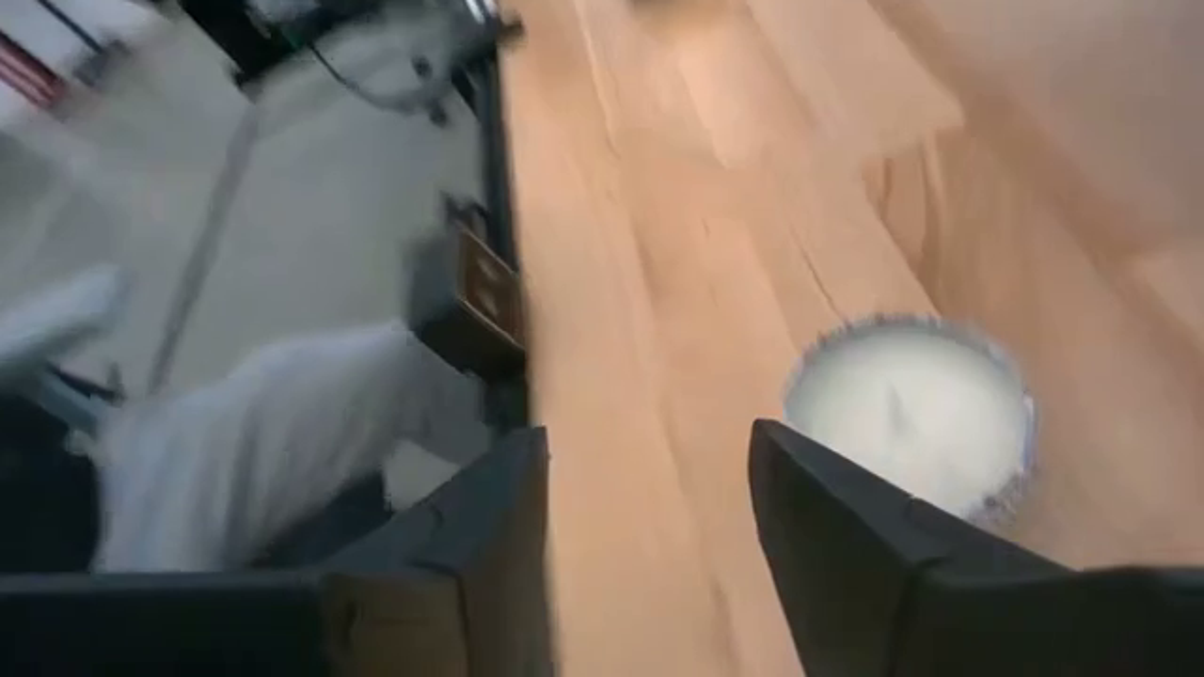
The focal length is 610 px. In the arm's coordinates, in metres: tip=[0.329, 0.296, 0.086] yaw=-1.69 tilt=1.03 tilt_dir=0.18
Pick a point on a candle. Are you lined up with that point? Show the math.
Candle: at (905, 393)
Spot straight below the gripper: (772, 565)
Gap right in the image: about 0.045 m
Gap up in the image: about 0.027 m
Image right, in the arm's axes = (cos(yaw), sin(yaw)) = (cos(-1.69), sin(-1.69)) = (-0.119, -0.993)
Image up, in the arm's axes = (-sin(yaw), cos(yaw)) = (0.993, -0.119)
Move = gap right * image right + gap up * image up = 0.045 * (-0.119, -0.993) + 0.027 * (0.993, -0.119) = (0.021, -0.048) m
Goal = tip + move = (0.329, 0.296) + (0.021, -0.048) = (0.350, 0.248) m
Length of the move = sqrt(0.021^2 + (-0.048)^2) = 0.052 m
Lined up (within 0.02 m)? 0.052 >= 0.02, so no
